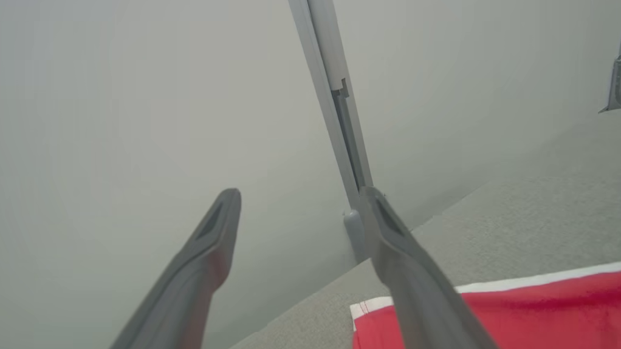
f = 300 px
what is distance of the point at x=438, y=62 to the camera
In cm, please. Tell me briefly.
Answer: The point at x=438, y=62 is at a depth of 60.3 centimeters.
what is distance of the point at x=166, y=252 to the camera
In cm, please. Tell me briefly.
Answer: The point at x=166, y=252 is at a depth of 47.0 centimeters.
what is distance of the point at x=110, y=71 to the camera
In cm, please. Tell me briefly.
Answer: The point at x=110, y=71 is at a depth of 36.6 centimeters.
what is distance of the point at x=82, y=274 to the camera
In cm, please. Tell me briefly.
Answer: The point at x=82, y=274 is at a depth of 42.3 centimeters.
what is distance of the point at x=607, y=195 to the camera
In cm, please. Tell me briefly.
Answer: The point at x=607, y=195 is at a depth of 31.8 centimeters.
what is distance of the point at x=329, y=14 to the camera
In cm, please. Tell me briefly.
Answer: The point at x=329, y=14 is at a depth of 48.3 centimeters.
